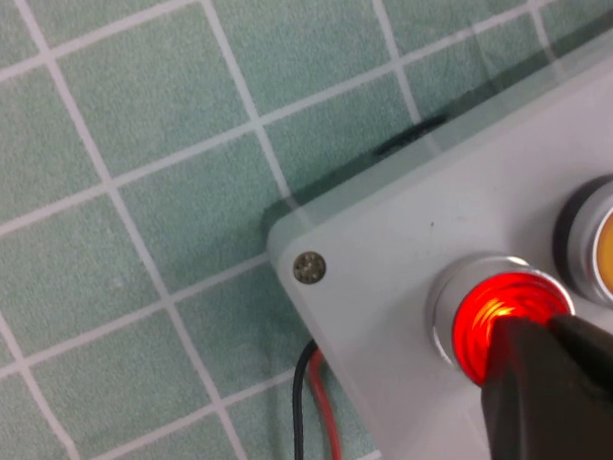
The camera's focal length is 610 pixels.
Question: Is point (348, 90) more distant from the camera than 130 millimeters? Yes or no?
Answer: yes

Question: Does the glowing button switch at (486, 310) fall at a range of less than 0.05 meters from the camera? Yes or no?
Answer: no

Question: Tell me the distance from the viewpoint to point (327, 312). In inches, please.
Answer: From the lens, point (327, 312) is about 5.1 inches away.

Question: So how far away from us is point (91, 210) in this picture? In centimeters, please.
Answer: Along the camera's viewing axis, point (91, 210) is 18.2 centimeters out.

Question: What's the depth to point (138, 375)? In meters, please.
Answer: Measured from the camera, point (138, 375) is 0.191 meters away.

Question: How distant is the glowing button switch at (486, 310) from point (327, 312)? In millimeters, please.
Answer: Measured point to point, point (327, 312) and the glowing button switch at (486, 310) are 32 millimeters apart.

